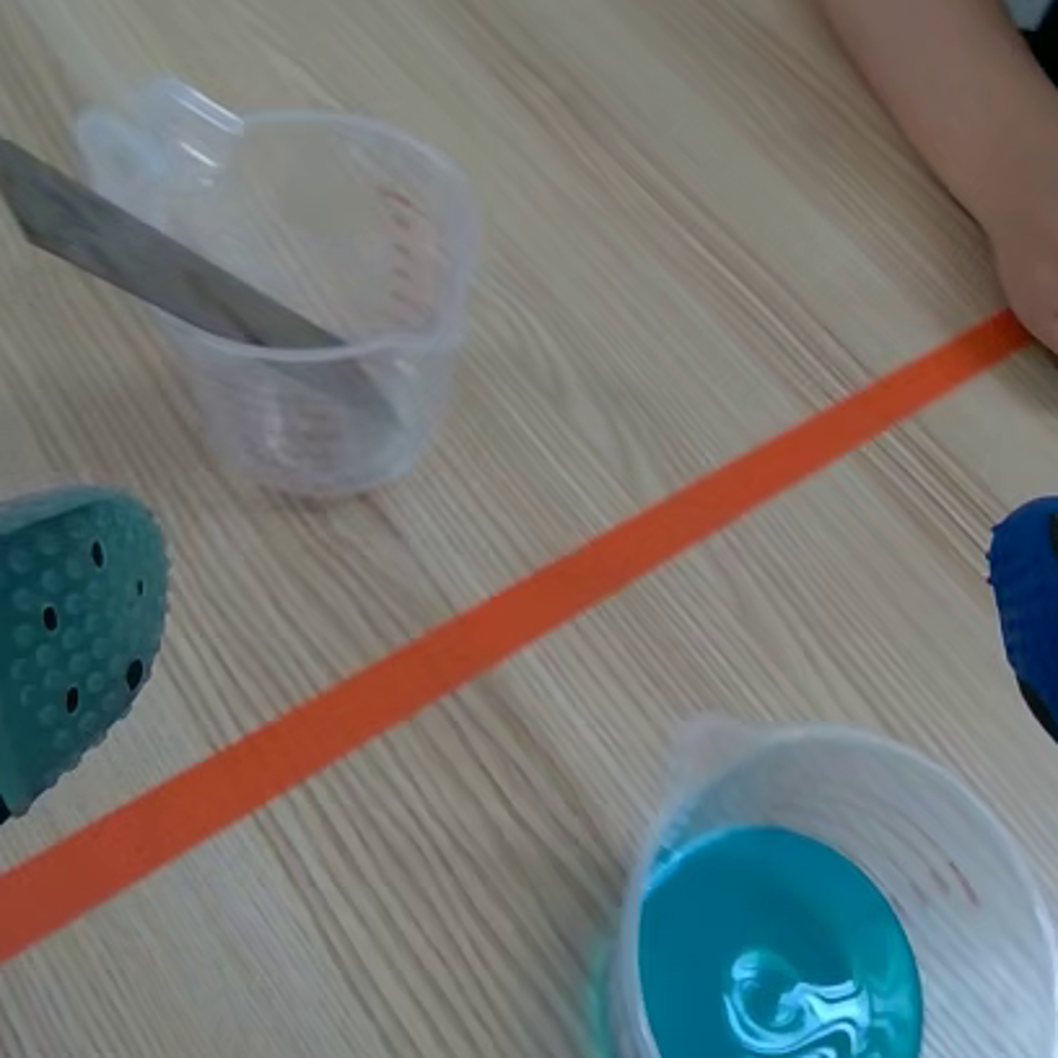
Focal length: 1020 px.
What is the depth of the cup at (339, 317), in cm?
29.2
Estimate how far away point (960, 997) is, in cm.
23.3
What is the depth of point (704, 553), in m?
0.346
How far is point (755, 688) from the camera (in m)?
0.323
